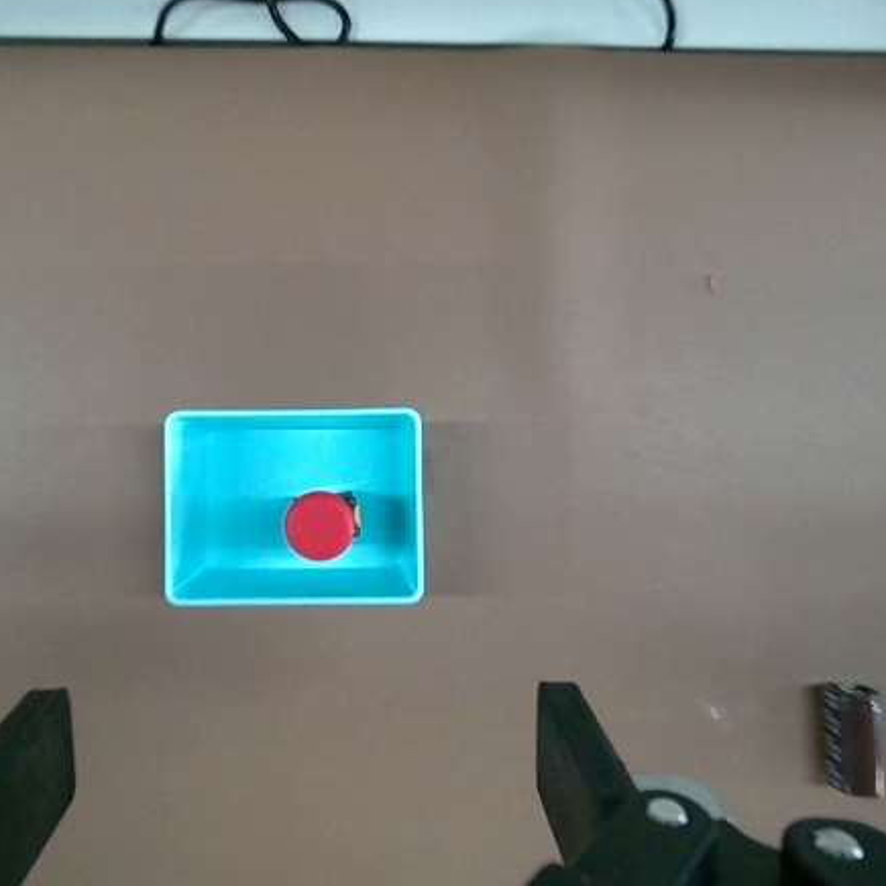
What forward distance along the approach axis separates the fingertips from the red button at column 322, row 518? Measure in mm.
265
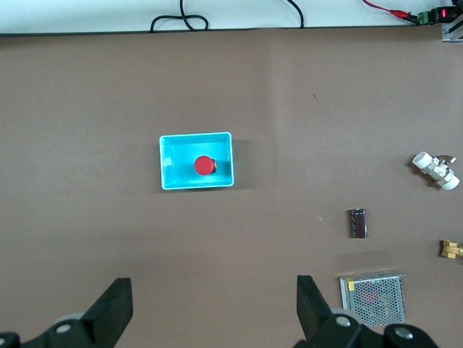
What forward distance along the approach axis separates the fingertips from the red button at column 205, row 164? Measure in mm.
392
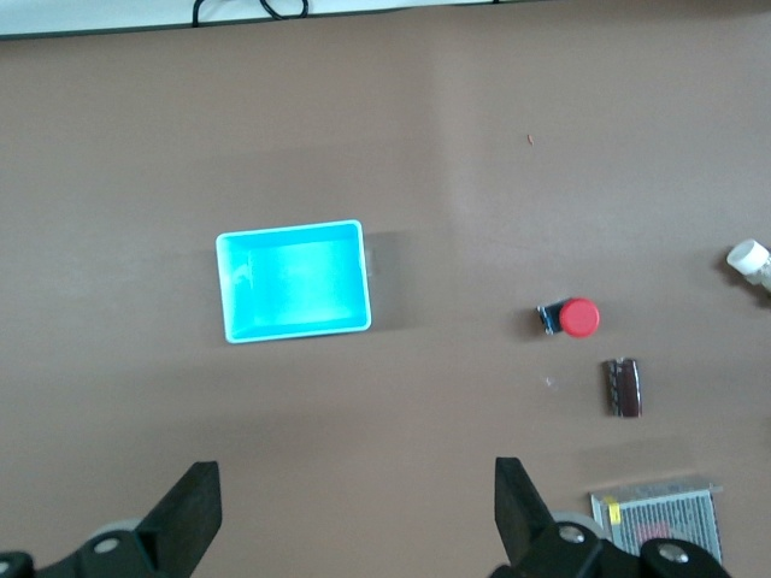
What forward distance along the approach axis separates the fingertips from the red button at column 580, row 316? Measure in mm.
288
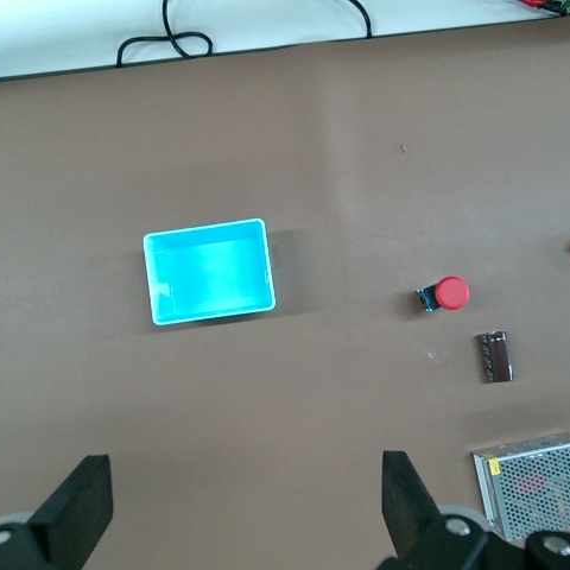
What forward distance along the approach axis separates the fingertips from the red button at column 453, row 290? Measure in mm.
364
